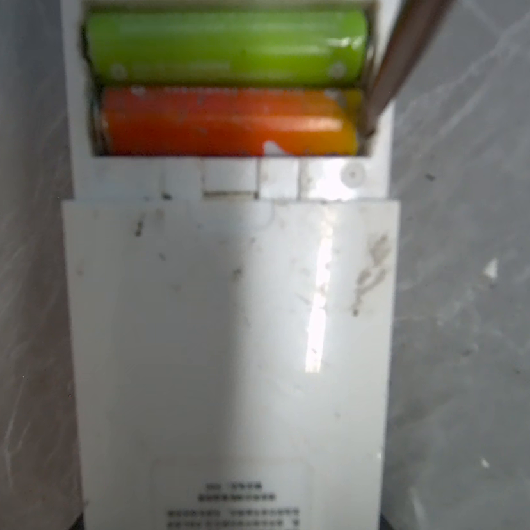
If this photo were placed immediately to the right of another photo, would the orange battery at pixel <148, 119> be closer to the join than to this photo's outer edge? Answer in JSON.
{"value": "yes"}
Is pulling the green battery at pixel <255, 47> to the left in the photo a way to move it away from the orange battery at pixel <148, 119>? Answer in JSON.
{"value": "no"}
